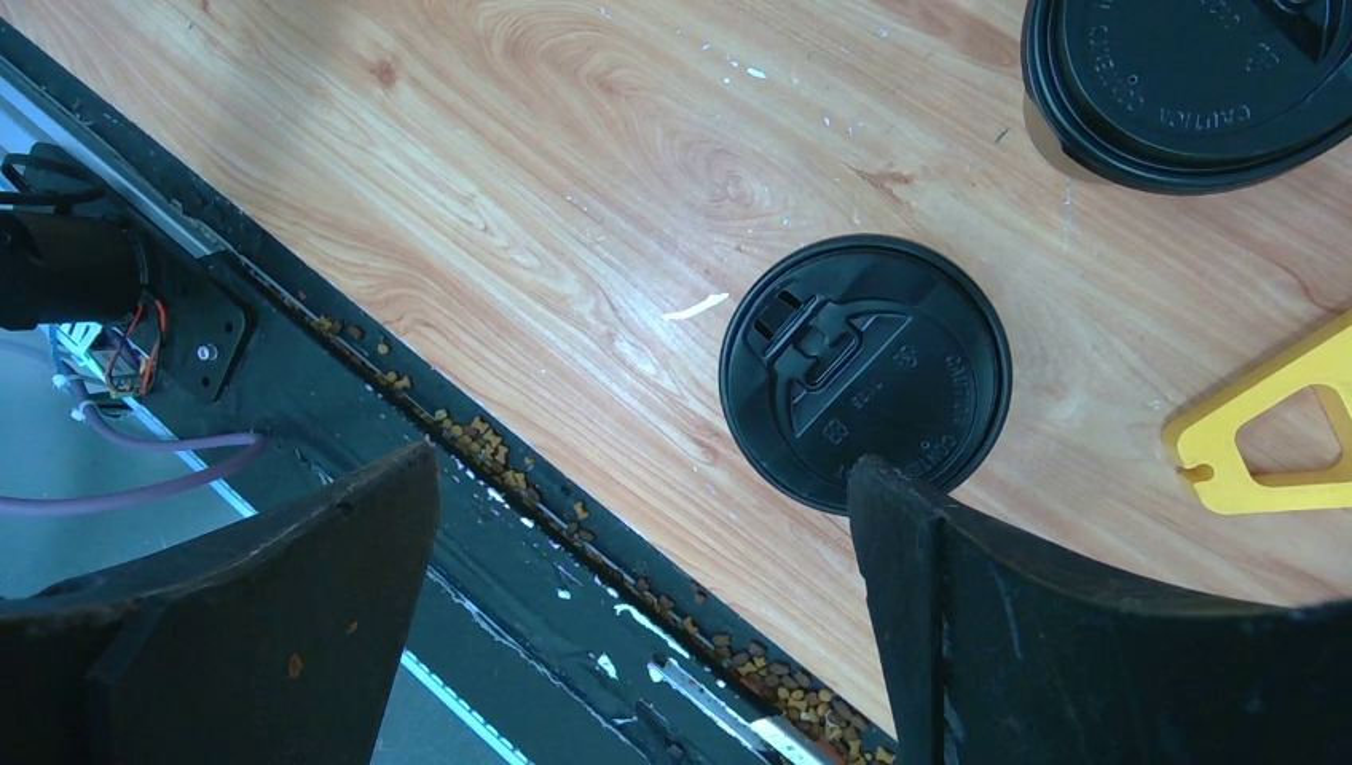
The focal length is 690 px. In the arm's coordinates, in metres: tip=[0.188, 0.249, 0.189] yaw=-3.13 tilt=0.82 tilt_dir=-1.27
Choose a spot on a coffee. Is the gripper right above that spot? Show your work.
Coffee: at (1188, 72)
Spot straight below the gripper: (722, 411)
Offset right in the image: about 0.122 m
Offset up in the image: about 0.092 m
Image right, in the arm's axes = (cos(yaw), sin(yaw)) = (cos(-3.13), sin(-3.13)) = (-1.000, -0.012)
Image up, in the arm's axes = (-sin(yaw), cos(yaw)) = (0.012, -1.000)
Move = offset right * image right + offset up * image up = 0.122 * (-1.000, -0.012) + 0.092 * (0.012, -1.000) = (-0.121, -0.093) m
Target = tip + move = (0.188, 0.249) + (-0.121, -0.093) = (0.067, 0.156) m
Length of the move = sqrt((-0.121)^2 + (-0.093)^2) = 0.153 m
Lined up (within 0.02 m)? 0.153 >= 0.02, so no
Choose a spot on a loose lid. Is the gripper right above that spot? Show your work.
Loose lid: at (864, 375)
Spot straight below the gripper: (722, 411)
Offset right in the image: about 0.044 m
Offset up in the image: about 0.013 m
Image right, in the arm's axes = (cos(yaw), sin(yaw)) = (cos(-3.13), sin(-3.13)) = (-1.000, -0.012)
Image up, in the arm's axes = (-sin(yaw), cos(yaw)) = (0.012, -1.000)
Move = offset right * image right + offset up * image up = 0.044 * (-1.000, -0.012) + 0.013 * (0.012, -1.000) = (-0.044, -0.014) m
Target = tip + move = (0.188, 0.249) + (-0.044, -0.014) = (0.144, 0.235) m
Length of the move = sqrt((-0.044)^2 + (-0.014)^2) = 0.046 m
Lined up (within 0.02 m)? 0.046 >= 0.02, so no
